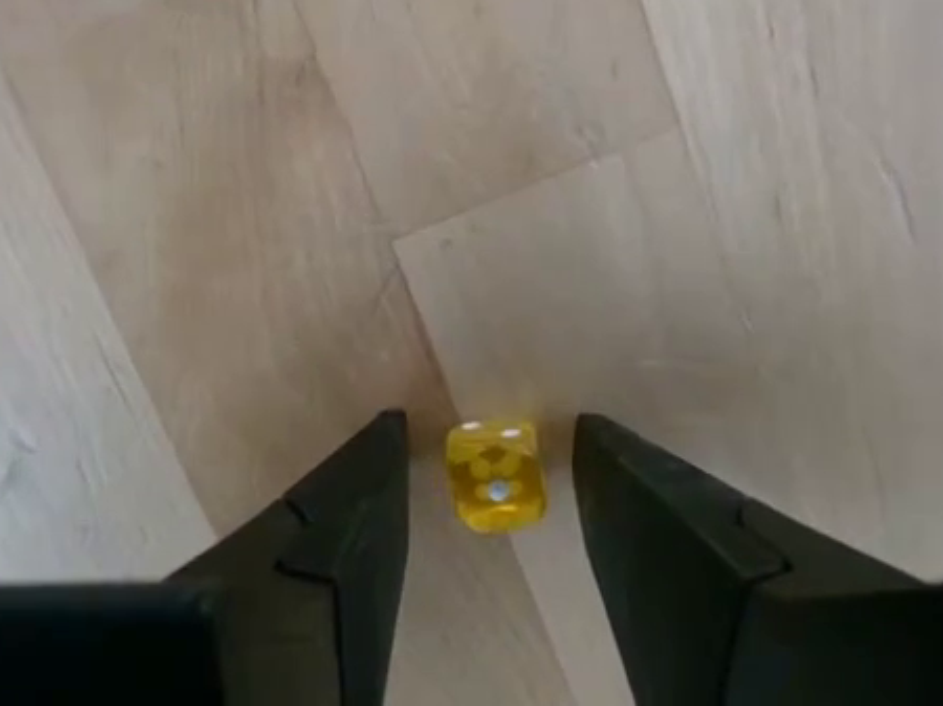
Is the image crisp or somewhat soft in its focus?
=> Somewhat soft
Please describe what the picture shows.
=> The picture shows a translucent yellow die with white pips on a light wooden surface, positioned between the dark fingers of a gripper.
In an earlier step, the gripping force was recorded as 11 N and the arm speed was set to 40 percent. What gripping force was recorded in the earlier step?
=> 11 N
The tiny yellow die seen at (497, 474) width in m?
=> 0.014
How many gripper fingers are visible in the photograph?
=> Two
